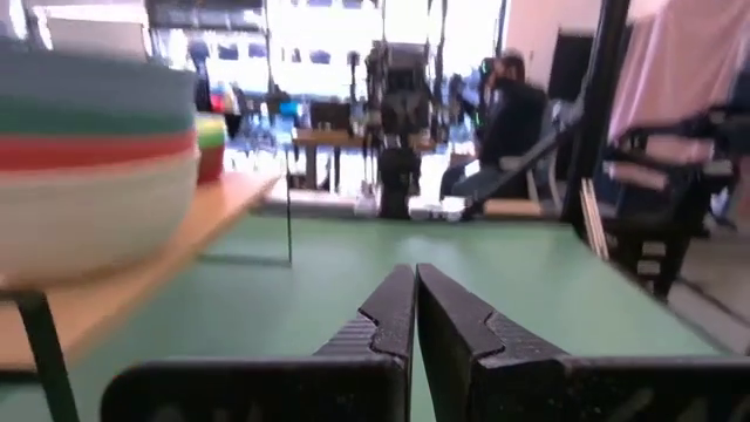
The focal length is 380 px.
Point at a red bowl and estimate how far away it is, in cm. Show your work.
Location: (212, 154)
Opposite edges: (210, 181), (212, 146)
Apparent size = √((212 - 210)² + (181 - 146)²) = 35 px
Actual size ≈ 4.3 cm
Depth = focal length · actual size / apparent size = 380 · 4.3 / 35 = 46.7 cm
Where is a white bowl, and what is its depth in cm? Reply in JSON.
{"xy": [89, 218], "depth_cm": 19.8}
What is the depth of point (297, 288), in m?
0.53
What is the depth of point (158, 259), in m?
0.27
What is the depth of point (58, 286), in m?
0.22
